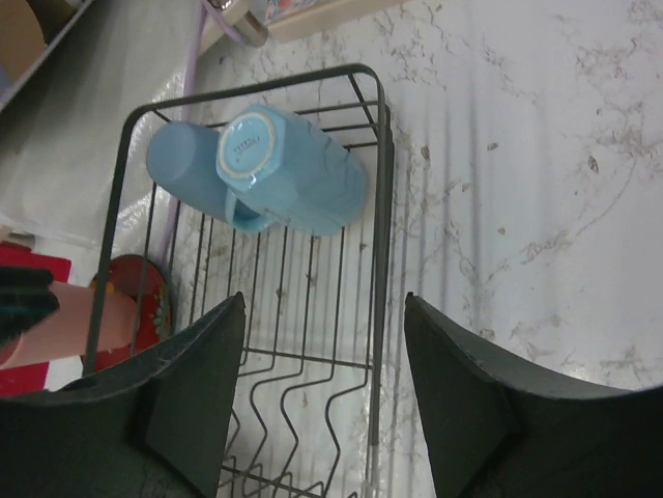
To fit around the light blue mug at (282, 166), the fingers should spread 0.084 m.
Between the light blue mug at (282, 166) and the rack at (303, 431), the one more in the foreground is the light blue mug.
The distance from the light blue mug at (282, 166) to the rack at (303, 431) is 0.241 m.
